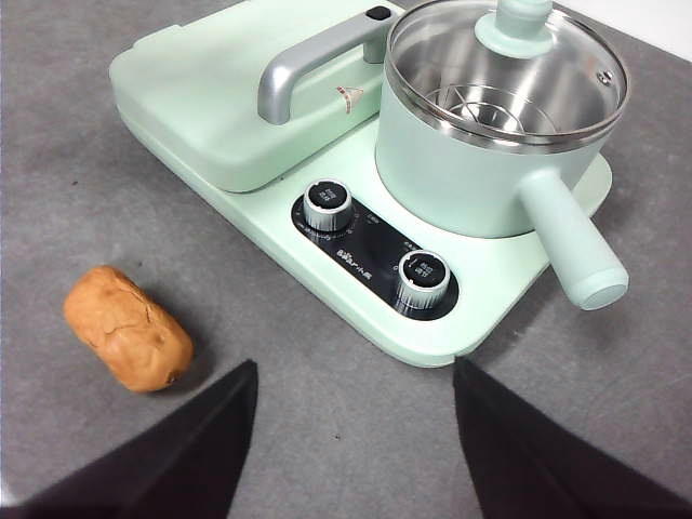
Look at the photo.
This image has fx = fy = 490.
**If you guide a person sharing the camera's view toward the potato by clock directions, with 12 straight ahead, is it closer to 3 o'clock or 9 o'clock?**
9 o'clock.

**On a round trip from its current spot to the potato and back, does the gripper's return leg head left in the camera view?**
No.

